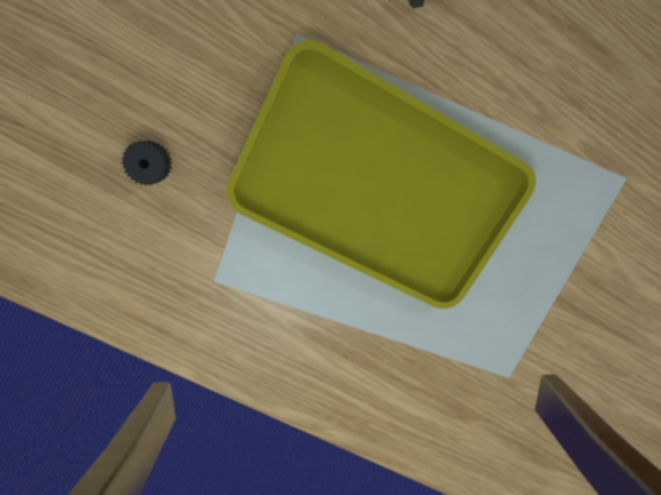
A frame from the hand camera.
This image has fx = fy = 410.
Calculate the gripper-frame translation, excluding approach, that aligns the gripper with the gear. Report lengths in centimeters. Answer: 16.6 centimeters left; 2.8 centimeters up.
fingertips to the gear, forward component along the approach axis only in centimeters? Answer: Roughly 27.6 centimeters.
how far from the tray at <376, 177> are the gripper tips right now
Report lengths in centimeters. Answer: Roughly 29.6 centimeters.
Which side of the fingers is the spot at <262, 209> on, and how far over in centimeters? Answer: 6.3 centimeters left.
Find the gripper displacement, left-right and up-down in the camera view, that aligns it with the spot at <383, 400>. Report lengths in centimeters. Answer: 6.2 centimeters right; 24.0 centimeters down.
